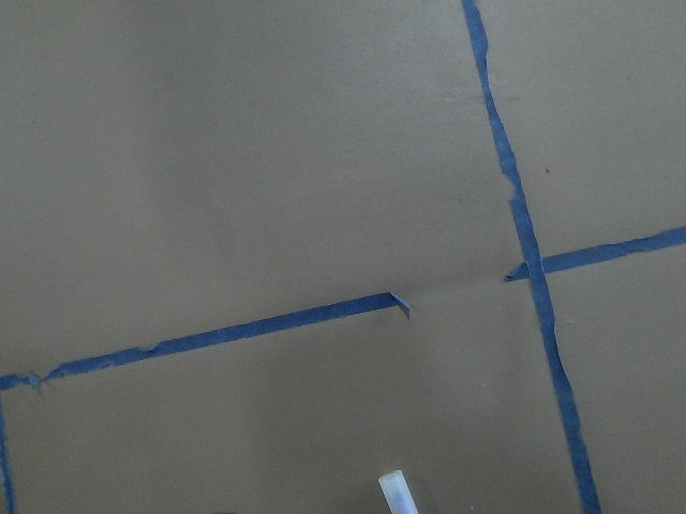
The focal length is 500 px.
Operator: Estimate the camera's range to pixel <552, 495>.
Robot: 30.2 cm.
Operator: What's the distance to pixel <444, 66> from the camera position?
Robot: 32.3 cm.
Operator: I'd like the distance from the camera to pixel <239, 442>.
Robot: 33.7 cm.
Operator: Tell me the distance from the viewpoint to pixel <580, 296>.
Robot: 30.4 cm.
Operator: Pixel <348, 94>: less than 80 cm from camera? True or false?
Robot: True.
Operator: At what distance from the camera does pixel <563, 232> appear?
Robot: 30.7 cm.
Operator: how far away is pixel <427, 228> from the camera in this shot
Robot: 32.1 cm.
